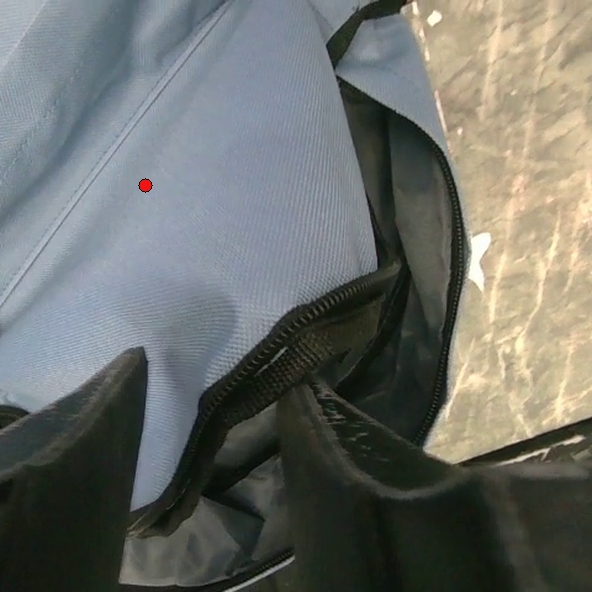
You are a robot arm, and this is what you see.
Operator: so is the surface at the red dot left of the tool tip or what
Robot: yes
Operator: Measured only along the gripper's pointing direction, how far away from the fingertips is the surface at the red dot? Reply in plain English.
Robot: Roughly 100 millimetres.
